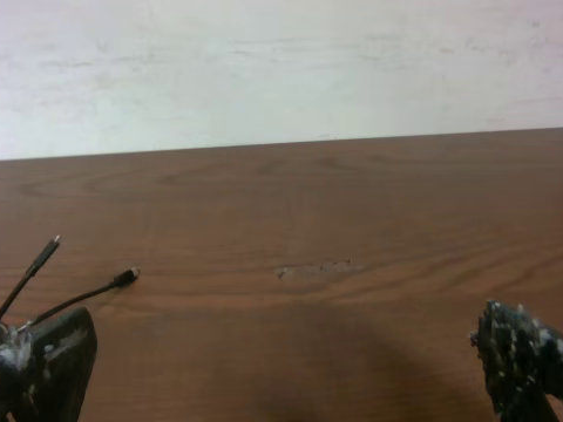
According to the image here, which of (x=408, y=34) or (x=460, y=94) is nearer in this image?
(x=408, y=34)

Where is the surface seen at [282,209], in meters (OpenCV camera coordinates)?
(0.001, -0.002, 0.447)

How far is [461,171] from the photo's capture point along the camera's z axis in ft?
1.65

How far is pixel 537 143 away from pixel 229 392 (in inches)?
22.34

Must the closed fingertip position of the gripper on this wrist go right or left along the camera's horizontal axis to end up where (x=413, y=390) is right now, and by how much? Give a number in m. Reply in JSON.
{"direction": "right", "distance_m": 0.088}

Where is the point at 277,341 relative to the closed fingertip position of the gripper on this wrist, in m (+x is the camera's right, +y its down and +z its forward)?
(-0.002, 0.065, 0.196)

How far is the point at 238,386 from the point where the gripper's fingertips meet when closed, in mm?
190

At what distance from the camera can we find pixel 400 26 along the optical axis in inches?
20.79

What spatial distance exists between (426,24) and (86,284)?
0.54 metres

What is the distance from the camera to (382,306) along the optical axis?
315mm

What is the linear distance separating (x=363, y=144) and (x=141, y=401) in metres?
0.46

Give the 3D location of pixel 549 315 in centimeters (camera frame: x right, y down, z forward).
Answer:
(21.0, 8.2, 29.8)

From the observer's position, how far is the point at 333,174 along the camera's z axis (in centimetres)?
51.3

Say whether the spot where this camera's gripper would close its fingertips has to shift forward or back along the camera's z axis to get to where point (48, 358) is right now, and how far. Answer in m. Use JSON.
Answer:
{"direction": "back", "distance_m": 0.020}

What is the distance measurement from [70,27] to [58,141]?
174 millimetres

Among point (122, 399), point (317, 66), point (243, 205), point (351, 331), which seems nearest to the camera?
point (122, 399)

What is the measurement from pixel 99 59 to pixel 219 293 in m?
0.40

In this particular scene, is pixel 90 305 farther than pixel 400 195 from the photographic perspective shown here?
No

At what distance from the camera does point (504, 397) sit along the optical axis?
3.34 inches

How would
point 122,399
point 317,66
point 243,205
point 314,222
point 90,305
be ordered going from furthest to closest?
point 317,66 → point 243,205 → point 314,222 → point 90,305 → point 122,399

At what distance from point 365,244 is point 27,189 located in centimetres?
45.6

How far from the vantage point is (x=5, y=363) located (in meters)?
0.07

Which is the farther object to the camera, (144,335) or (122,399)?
(144,335)

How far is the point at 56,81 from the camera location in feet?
1.77

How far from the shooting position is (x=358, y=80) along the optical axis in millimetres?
565

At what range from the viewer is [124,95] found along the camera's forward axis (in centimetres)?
55.7

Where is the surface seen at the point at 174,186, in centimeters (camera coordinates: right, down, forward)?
(-14.2, -3.2, 50.4)
